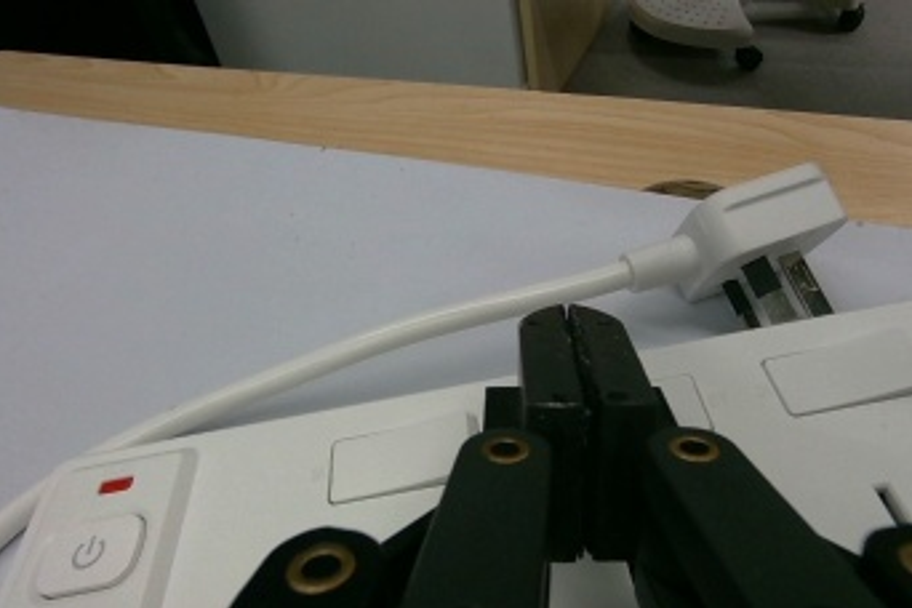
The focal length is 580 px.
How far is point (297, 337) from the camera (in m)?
0.173
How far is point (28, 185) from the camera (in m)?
0.256
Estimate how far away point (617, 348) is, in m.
0.088
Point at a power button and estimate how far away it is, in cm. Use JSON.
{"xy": [92, 553], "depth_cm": 10.5}
